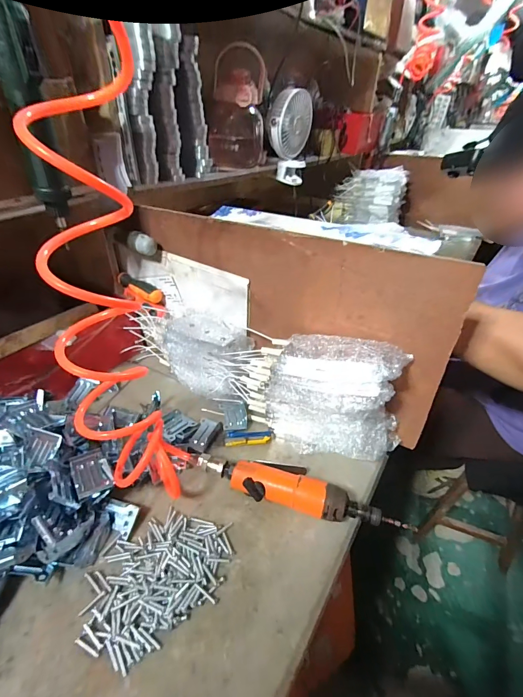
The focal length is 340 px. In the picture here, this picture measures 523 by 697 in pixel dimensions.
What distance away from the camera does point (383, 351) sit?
38.3 cm

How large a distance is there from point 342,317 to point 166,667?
404 mm

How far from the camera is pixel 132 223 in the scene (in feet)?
1.909

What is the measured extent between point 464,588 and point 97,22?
1559 millimetres

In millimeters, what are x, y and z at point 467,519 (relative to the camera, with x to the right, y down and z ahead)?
(750, 622, 1224)

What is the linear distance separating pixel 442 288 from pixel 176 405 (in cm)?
42.4

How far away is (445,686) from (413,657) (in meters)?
0.104

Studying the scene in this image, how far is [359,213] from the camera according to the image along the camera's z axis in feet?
4.218

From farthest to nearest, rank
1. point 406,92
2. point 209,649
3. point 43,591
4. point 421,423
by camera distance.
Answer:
point 406,92 → point 421,423 → point 43,591 → point 209,649

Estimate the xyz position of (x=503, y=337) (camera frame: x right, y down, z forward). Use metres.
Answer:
(0.335, -0.015, 0.466)

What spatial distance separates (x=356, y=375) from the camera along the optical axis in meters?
0.411

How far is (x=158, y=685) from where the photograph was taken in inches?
11.29

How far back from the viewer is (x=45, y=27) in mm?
446

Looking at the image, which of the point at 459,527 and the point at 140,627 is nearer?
the point at 140,627

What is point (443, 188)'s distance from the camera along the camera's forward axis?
132.2 cm

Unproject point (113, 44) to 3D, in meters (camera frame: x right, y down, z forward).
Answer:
(-0.203, -0.416, 0.460)

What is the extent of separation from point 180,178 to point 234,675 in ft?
2.286

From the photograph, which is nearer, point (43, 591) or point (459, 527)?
point (43, 591)

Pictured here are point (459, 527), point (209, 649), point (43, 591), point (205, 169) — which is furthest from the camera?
point (459, 527)

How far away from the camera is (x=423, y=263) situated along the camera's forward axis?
1.180ft

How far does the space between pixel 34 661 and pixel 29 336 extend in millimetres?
381

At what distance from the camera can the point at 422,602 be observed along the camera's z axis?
1012 mm

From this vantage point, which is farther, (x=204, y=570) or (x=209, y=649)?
(x=204, y=570)
